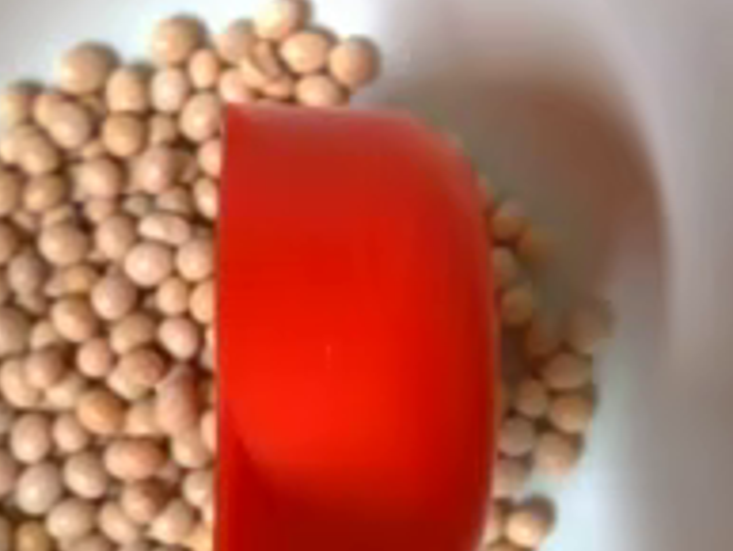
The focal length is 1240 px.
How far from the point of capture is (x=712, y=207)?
173mm

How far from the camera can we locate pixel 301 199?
12.4 centimetres

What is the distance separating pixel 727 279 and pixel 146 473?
88 millimetres

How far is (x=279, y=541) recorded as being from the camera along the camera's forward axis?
0.11 m

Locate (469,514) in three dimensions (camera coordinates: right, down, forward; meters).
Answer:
(0.010, 0.024, 0.122)

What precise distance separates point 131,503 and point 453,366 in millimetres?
81

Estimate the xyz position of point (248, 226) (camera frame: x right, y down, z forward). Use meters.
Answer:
(-0.012, -0.005, 0.120)

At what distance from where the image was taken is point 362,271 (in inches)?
4.74

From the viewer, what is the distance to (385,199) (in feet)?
0.42

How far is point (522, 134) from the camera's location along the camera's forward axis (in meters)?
0.19

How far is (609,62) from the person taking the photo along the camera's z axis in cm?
17.3

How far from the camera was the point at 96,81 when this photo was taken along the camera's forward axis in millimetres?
194

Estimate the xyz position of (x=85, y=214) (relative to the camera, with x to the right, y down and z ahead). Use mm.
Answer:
(-44, -9, 192)

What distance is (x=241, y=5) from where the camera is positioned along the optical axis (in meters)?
0.20
